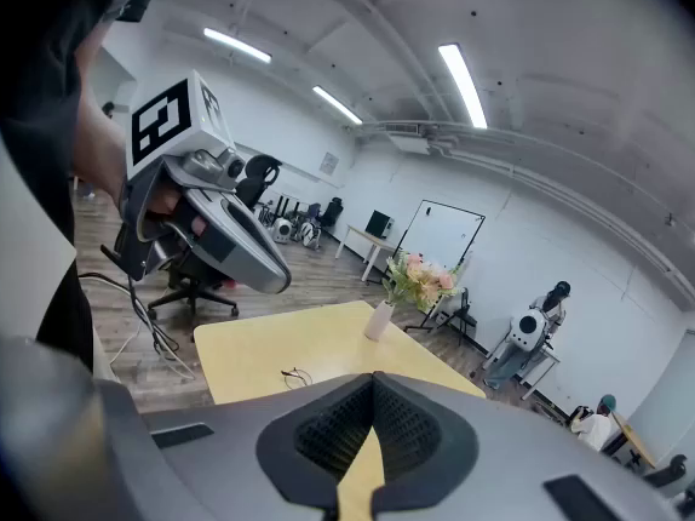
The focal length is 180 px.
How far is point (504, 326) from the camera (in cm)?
260.0
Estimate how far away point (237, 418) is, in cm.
4.6
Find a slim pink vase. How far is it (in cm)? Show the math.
Position in the image: (378, 321)
Edge pixels: (370, 338), (388, 303)
Apparent span = √((388 − 370)² + (338 − 303)²) = 39 px
Physical span ≈ 12.8 cm
Depth = focal length × physical span / apparent span = 180 × 12.8 / 39 = 59.1 cm
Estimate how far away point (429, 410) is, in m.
0.060
